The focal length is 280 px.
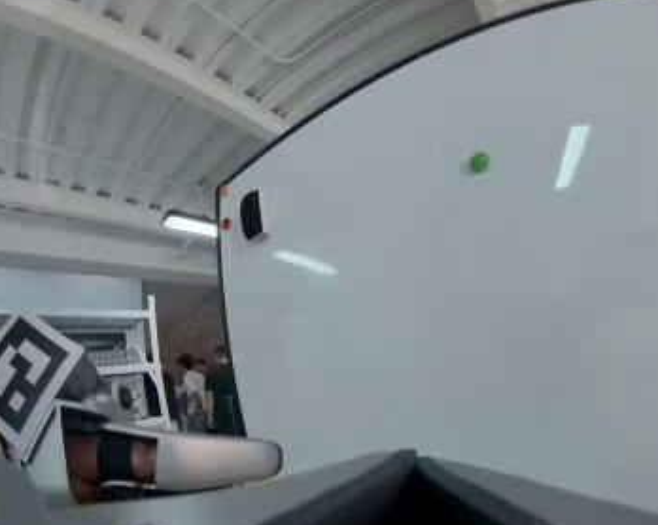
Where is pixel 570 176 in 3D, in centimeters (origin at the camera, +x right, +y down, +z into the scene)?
(33.3, -14.0, 31.3)

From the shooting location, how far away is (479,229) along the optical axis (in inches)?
15.25

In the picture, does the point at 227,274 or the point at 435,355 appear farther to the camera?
the point at 227,274

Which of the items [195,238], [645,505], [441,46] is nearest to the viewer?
[645,505]

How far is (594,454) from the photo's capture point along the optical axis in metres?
0.222

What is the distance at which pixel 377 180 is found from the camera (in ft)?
1.706

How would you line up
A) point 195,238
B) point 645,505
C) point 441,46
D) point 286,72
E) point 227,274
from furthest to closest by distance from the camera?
point 195,238 > point 286,72 > point 227,274 > point 441,46 > point 645,505

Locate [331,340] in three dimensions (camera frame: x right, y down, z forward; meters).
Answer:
(0.002, 0.145, 0.525)

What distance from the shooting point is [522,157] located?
0.362 meters

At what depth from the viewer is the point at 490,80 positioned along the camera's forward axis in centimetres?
41.5

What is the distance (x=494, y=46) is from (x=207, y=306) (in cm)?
495.1

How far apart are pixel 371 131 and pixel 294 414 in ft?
1.959

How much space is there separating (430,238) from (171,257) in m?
3.596

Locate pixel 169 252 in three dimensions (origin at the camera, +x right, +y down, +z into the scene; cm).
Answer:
(-189.1, -15.4, 339.3)

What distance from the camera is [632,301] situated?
0.766ft

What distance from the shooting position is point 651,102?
0.239 m

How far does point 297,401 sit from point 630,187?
696mm

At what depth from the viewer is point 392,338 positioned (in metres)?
0.448

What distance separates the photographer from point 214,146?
2.316 metres

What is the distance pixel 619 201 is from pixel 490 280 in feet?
0.733

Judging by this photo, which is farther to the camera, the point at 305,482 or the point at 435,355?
the point at 435,355

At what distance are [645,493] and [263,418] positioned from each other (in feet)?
2.456

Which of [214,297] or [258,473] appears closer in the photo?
[258,473]
